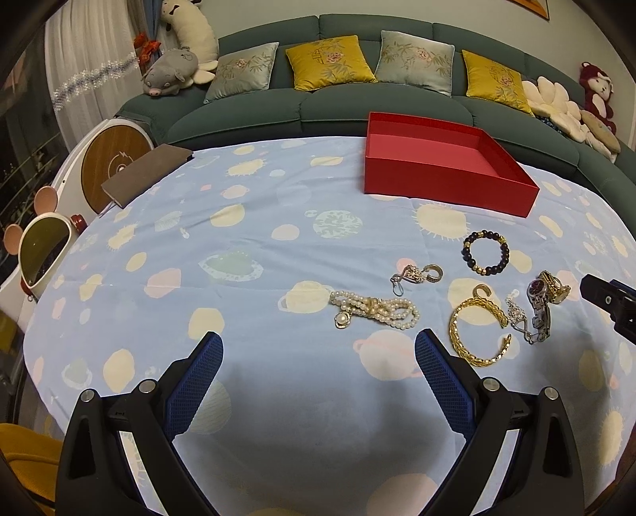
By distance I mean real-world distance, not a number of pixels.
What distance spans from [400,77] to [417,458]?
1.42 meters

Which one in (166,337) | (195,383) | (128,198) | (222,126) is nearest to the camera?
(195,383)

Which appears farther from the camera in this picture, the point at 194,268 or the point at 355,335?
the point at 194,268

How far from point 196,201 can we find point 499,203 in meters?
0.42

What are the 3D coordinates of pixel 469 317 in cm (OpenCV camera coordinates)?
(12.2, 4.1, 17.0)

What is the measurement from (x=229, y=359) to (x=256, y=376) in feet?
0.09

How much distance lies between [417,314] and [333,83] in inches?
48.73

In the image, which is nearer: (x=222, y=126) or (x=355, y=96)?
(x=355, y=96)

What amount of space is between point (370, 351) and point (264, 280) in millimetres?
109

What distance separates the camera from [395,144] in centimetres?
39.6

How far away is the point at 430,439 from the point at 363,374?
0.07 m

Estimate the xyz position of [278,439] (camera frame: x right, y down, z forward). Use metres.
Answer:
(-0.026, 0.109, 0.127)

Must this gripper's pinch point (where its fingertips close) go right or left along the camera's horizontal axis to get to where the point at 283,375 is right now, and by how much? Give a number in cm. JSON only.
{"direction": "left", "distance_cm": 2.4}

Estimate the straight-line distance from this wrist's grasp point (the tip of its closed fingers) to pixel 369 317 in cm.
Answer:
6.3

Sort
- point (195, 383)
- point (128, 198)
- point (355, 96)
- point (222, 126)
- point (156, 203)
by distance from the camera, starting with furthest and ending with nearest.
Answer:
point (222, 126) → point (355, 96) → point (128, 198) → point (156, 203) → point (195, 383)

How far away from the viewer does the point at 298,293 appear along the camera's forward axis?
0.20 m

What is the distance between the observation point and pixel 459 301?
0.18 meters

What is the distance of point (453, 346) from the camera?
15.7 cm

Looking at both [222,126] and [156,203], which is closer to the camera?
[156,203]

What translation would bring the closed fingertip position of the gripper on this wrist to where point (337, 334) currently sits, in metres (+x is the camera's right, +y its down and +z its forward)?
(0.013, 0.015, 0.044)

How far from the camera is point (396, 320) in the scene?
0.18 metres

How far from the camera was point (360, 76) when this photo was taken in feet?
3.13

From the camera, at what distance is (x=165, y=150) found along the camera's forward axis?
1.524ft

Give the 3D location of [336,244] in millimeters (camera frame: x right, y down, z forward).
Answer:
(17, -22, 237)

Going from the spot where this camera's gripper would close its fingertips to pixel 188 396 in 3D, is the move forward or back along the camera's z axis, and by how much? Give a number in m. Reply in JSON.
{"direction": "back", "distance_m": 0.058}

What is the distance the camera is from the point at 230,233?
263 mm

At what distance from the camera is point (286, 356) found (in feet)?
0.55
